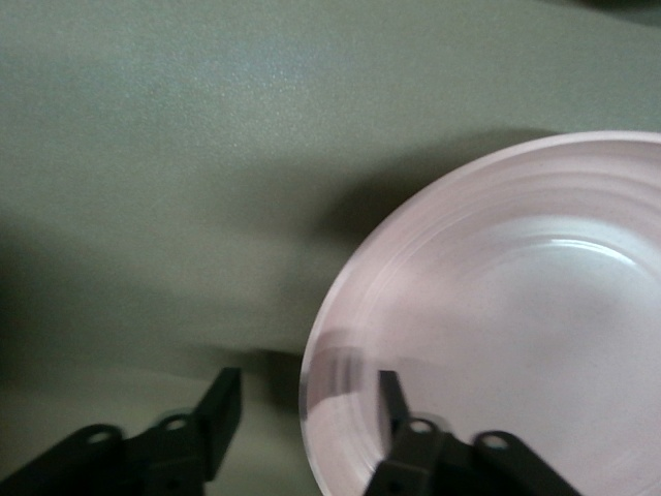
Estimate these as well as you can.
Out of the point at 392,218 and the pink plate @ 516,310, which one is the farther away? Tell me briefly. the pink plate @ 516,310
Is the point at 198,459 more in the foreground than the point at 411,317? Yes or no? yes
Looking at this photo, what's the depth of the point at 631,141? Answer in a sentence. The point at 631,141 sits about 13.4cm away.
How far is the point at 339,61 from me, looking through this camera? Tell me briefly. 14.1cm, roughly.
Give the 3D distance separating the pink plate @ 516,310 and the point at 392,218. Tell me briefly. Best guess: 6.8cm.
